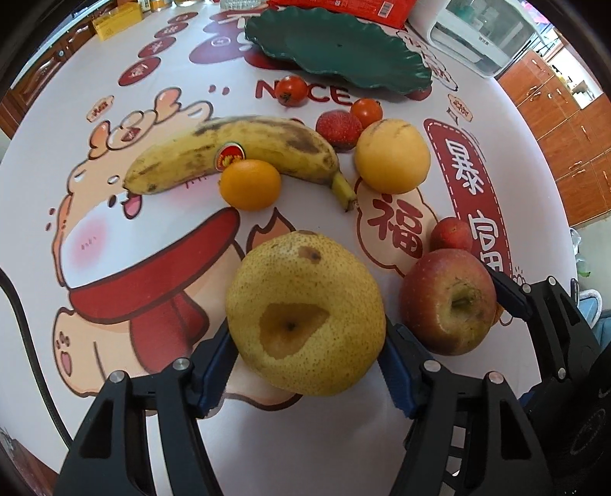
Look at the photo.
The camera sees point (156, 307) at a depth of 120 millimetres.
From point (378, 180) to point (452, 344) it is 108 millimetres.
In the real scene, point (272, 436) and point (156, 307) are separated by 108 millimetres, point to point.
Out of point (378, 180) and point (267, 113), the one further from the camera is point (267, 113).
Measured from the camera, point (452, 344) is 100 millimetres away.
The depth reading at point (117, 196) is 130 millimetres.
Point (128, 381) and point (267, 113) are 199 millimetres apart.
